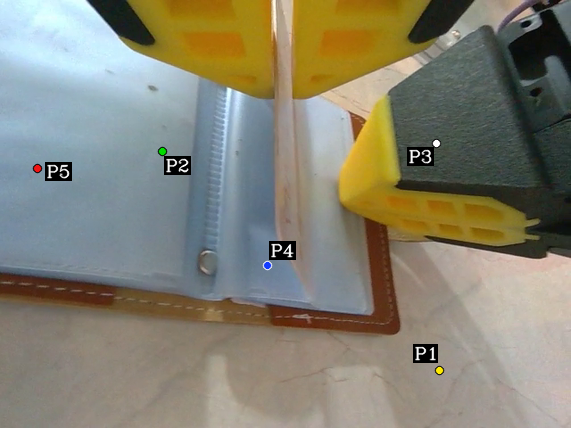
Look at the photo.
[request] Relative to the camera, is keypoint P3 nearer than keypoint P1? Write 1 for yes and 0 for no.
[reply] 1
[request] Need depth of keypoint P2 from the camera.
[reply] about 0.103 m
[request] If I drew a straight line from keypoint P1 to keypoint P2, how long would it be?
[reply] about 0.137 m
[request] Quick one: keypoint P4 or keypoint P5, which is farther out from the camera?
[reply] keypoint P4
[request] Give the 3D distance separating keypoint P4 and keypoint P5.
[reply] about 0.065 m
